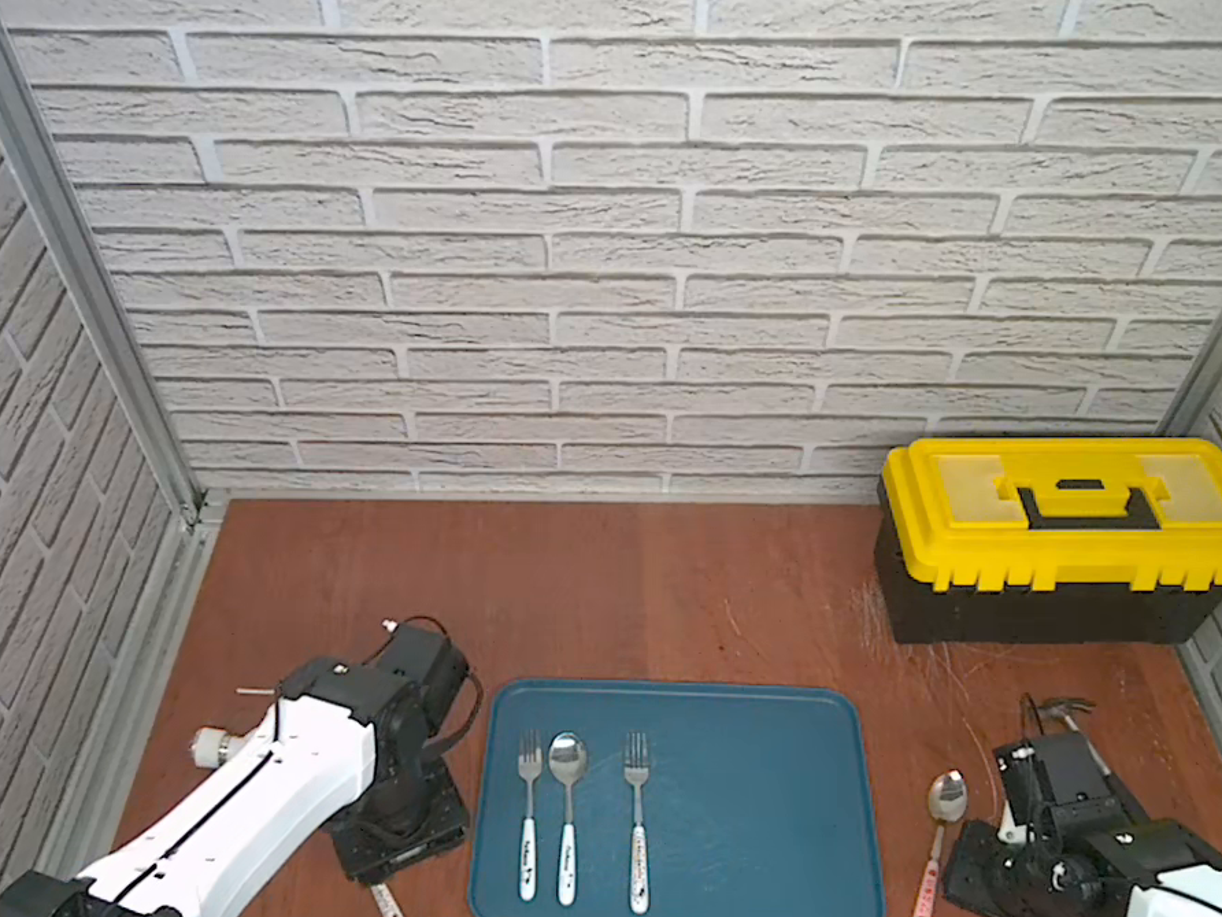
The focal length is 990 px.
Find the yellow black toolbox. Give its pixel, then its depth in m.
(987, 539), 0.972 m
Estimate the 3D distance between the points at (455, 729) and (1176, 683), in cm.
79.2
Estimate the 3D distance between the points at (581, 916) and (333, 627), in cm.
43.9
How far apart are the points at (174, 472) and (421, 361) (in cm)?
35.0
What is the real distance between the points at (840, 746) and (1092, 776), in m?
0.339
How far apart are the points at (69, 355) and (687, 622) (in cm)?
70.2
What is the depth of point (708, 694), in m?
1.066
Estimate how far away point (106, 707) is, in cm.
109.3
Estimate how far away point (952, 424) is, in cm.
118.5
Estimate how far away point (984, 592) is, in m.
0.985
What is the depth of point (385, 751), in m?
0.624
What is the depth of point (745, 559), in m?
1.177
